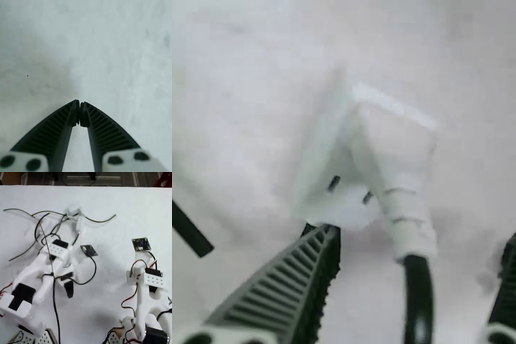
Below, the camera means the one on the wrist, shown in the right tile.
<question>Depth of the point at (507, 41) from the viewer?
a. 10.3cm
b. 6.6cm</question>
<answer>a.</answer>
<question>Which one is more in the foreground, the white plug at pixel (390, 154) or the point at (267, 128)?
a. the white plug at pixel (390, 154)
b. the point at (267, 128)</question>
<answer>a.</answer>
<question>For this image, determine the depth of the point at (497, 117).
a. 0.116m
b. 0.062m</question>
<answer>a.</answer>
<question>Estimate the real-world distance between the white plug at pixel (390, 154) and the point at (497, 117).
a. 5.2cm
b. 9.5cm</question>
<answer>a.</answer>
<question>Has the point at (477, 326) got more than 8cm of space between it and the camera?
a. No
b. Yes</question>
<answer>b.</answer>
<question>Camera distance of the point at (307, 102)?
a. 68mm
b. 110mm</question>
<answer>b.</answer>
